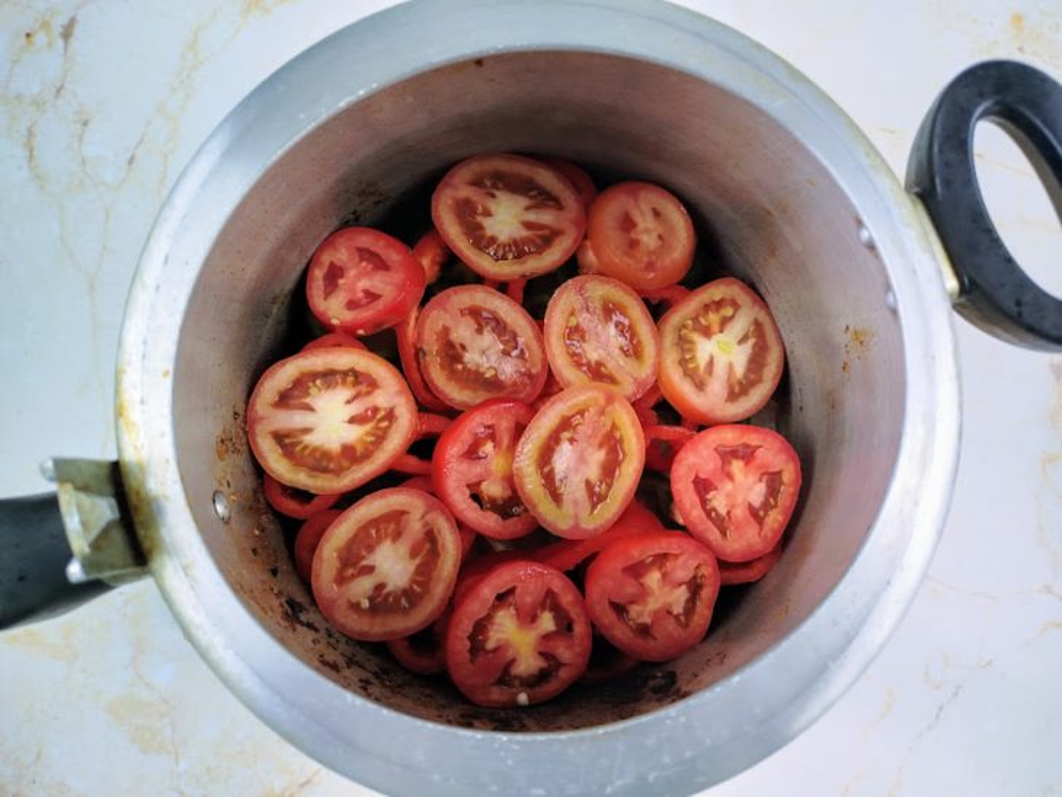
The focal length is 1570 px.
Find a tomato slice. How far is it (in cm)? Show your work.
Position in the image: (330, 419)
Edge pixels: (248, 434), (415, 405)
Apparent size = √((415 - 248)² + (434 - 405)²) = 169 px
Physical size ≈ 6.1 cm
Depth = focal length × physical size / apparent size = 1570 × 6.1 / 169 = 56.7 cm
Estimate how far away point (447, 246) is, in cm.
59.5
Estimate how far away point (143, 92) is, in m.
0.667
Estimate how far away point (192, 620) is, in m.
0.488
